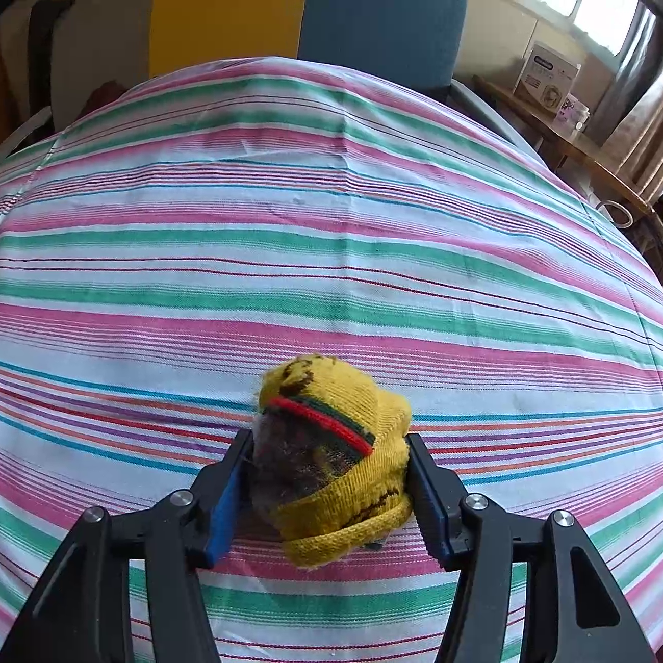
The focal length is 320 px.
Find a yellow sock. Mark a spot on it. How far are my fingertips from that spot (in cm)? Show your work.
Where the fingertips would meet: at (329, 443), depth ≈ 12.9 cm
Yellow sock: at (339, 454), depth ≈ 8.8 cm
Forward = object depth - fingertip depth = 8.8 - 12.9 = -4.1 cm
Right of the fingertips ≈ 0.3 cm
Down from the fingertips ≈ -0.8 cm
Total distance = √(forward² + right² + down²) = √((-4.1)² + 0.3² + (-0.8)²) = 4.2 cm
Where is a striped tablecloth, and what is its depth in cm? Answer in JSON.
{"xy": [329, 245], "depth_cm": 17.4}
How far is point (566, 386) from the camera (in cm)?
15.6
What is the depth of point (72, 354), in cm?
12.4
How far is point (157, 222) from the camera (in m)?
0.17
